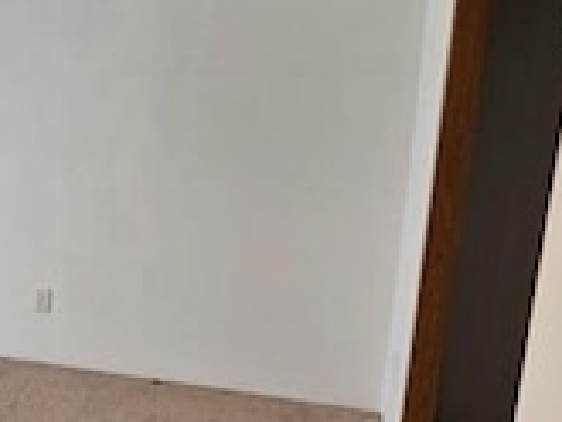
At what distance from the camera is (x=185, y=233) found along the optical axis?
3.52 metres

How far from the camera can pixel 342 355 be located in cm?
359

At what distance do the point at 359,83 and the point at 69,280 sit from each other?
4.81 ft

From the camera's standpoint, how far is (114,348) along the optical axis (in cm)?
364

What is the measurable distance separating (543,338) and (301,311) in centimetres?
230

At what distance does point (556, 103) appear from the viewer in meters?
3.31

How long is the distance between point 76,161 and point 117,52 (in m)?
0.50

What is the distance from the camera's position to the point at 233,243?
3512 mm

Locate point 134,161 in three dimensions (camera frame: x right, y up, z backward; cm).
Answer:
(-65, 21, -347)

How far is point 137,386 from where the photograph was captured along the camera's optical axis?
3559 mm

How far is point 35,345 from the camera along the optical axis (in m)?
3.65

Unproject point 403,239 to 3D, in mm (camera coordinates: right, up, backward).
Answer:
(397, -107, -3385)

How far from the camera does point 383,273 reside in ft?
11.5

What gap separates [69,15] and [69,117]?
0.43 m

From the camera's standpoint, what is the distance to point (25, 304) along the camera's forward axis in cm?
363

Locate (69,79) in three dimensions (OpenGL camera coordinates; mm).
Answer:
(-919, 566, -3418)
